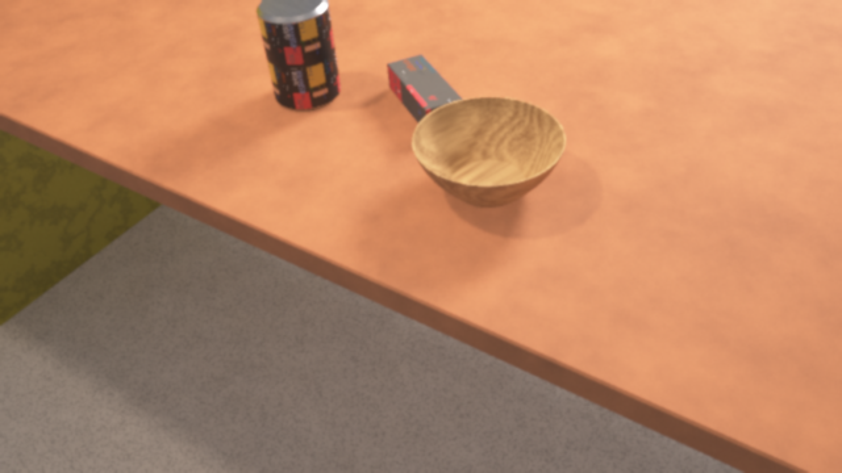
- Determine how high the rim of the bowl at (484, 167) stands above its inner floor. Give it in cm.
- 5 cm
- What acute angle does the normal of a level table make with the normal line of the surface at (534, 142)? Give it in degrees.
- 55 deg
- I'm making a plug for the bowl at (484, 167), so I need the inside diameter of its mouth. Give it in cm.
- 13 cm
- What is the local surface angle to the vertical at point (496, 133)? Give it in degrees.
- 36 deg
